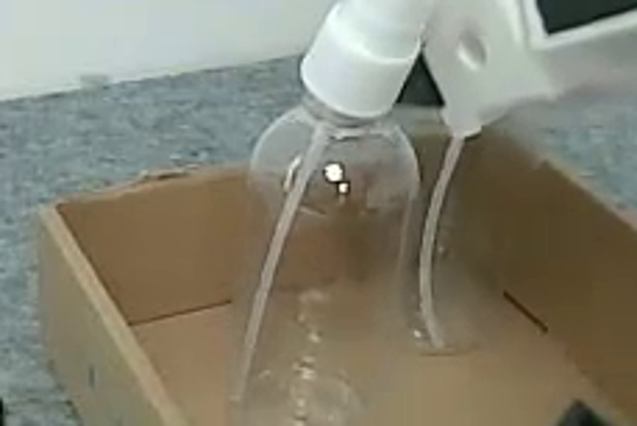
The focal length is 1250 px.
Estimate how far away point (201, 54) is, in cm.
54.0
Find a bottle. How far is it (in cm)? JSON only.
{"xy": [335, 171], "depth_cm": 29.9}
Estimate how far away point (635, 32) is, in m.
0.24
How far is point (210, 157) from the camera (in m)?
0.48
